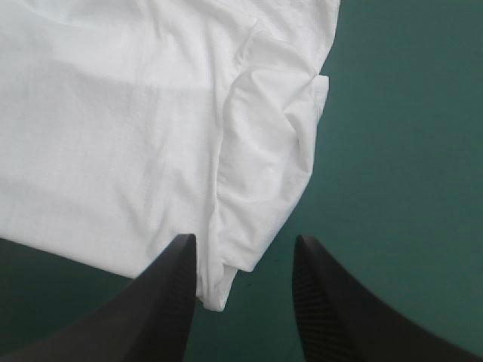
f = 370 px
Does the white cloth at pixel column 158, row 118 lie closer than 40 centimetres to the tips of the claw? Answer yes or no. yes
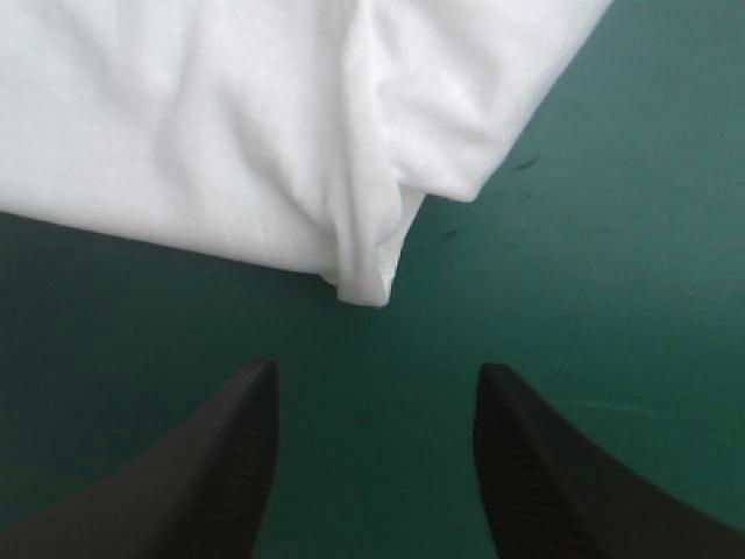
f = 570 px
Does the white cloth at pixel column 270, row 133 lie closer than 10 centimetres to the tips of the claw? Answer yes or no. yes
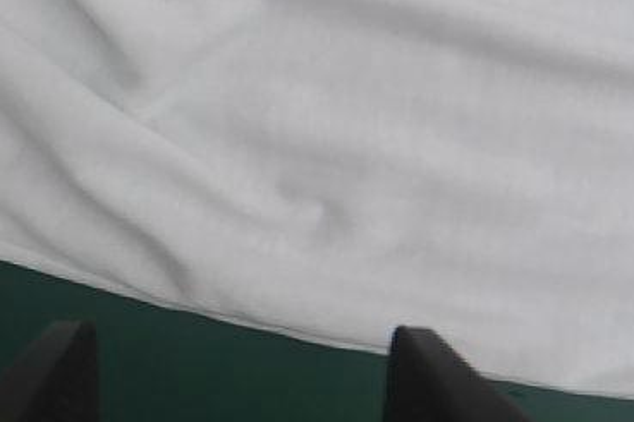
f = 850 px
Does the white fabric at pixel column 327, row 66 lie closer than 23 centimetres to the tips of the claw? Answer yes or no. yes
